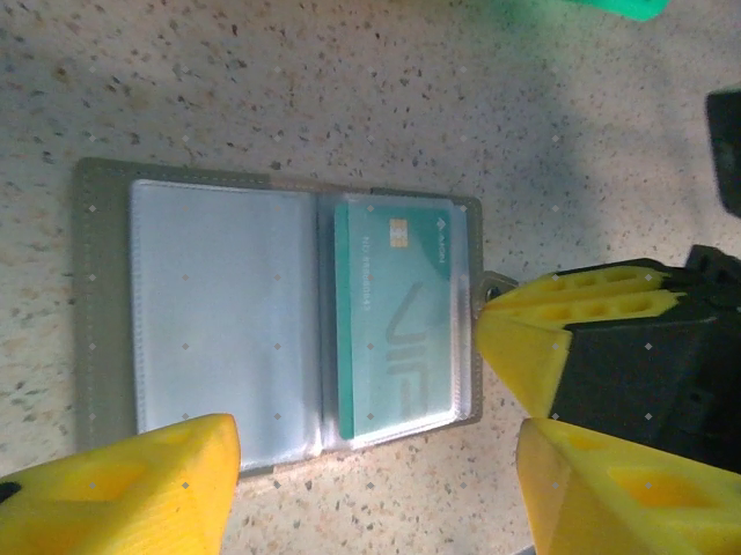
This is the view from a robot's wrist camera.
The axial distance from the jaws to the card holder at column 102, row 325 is 43mm.
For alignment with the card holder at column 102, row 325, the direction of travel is left.
